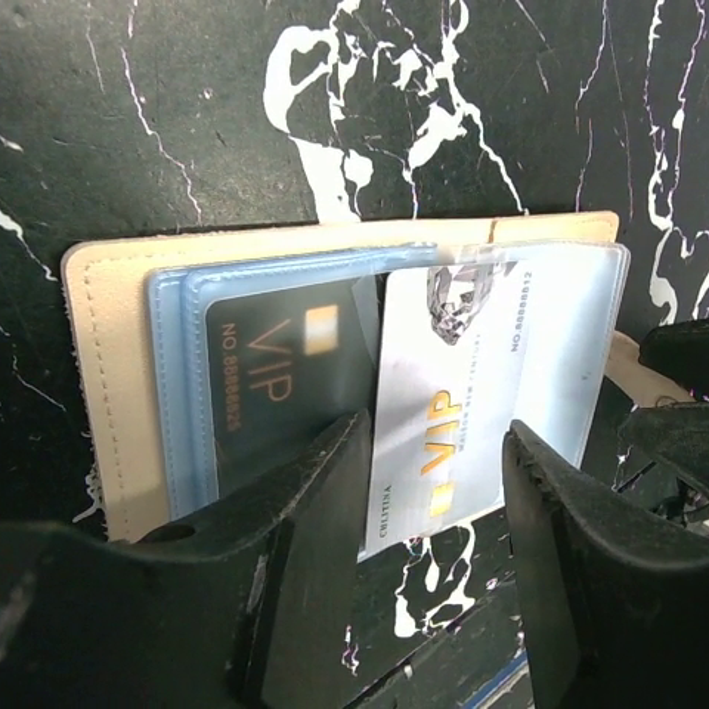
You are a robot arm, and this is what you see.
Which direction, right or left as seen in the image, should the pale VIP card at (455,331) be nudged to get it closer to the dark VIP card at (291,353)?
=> Left.
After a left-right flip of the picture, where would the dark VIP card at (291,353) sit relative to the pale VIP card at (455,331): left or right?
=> Right.
